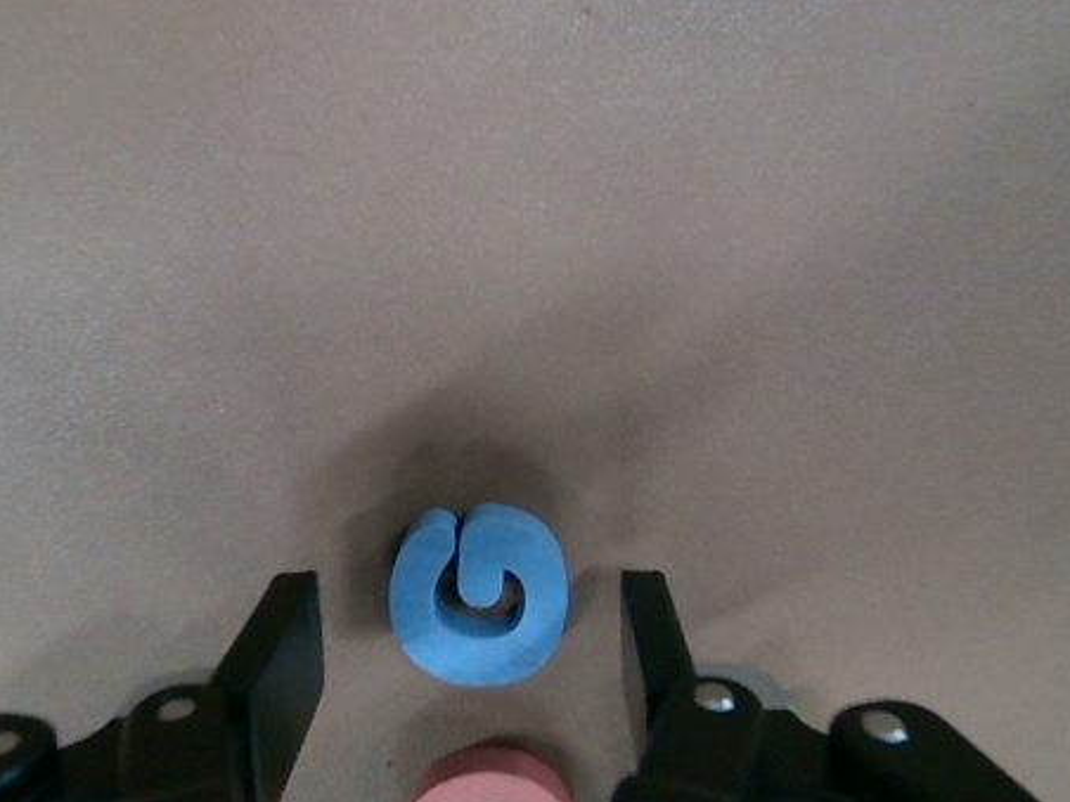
how wide the blue letter seen at x=477, y=594 is?
Answer:
3.2 cm
Next, the distance between the pink letter seen at x=481, y=796 and the blue letter seen at x=477, y=594.
Answer:
3.7 cm
